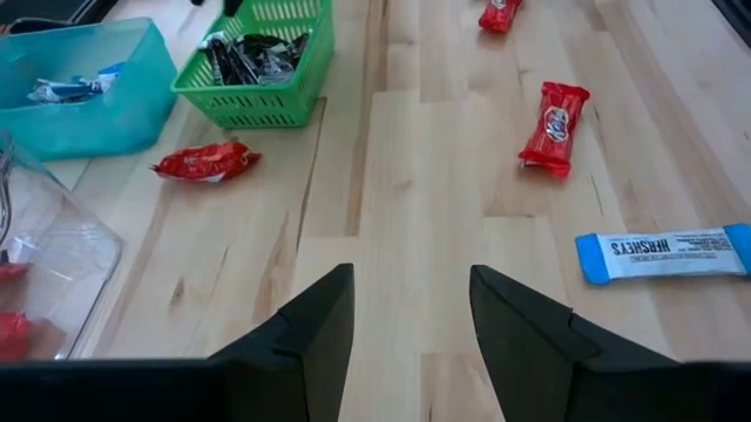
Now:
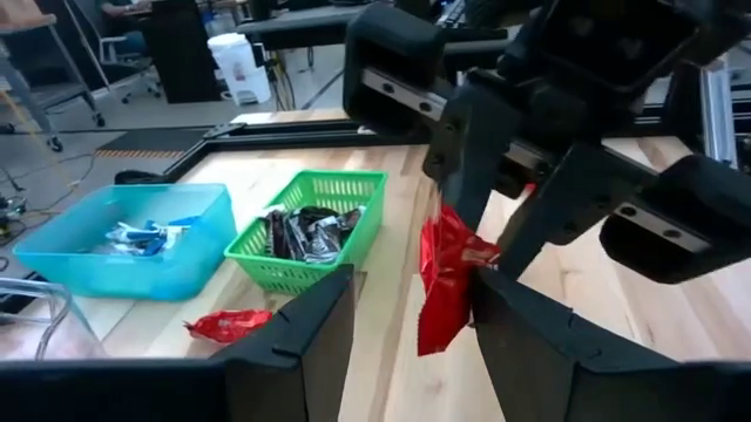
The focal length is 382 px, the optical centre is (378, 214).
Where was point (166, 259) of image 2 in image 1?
[107, 104]
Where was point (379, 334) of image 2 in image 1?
[346, 150]
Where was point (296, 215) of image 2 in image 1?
[240, 42]
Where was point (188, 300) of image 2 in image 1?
[146, 149]
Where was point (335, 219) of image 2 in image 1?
[284, 47]
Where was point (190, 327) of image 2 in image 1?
[156, 168]
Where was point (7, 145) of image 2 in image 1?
out of view
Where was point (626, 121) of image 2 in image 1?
moved
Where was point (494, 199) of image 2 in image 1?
[451, 7]
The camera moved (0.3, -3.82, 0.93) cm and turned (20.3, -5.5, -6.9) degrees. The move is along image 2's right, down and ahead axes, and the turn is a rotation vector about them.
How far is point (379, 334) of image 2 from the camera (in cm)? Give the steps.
Same point in image 1: (346, 150)
Lens distortion: small
Corrected for the turn = (346, 150) rotated by (-20.3, 5.5, 6.9) degrees = (383, 285)
Shift in y = 285 − 334 = -49 px
Pixels from centre = 285 − 214 = 71 px
Depth = (focal length × move down − pixels from centre × move ahead) ÷ shift = (382 × (-3.82) − 71 × 0.93) ÷ (-49) = (-1459.24 − 66.03) ÷ (-49) = -1525.27 ÷ (-49) = 31.1 cm
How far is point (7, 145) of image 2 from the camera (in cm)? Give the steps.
Same point in image 1: out of view, so can't triangulate
Depth ≈ 355.2 cm
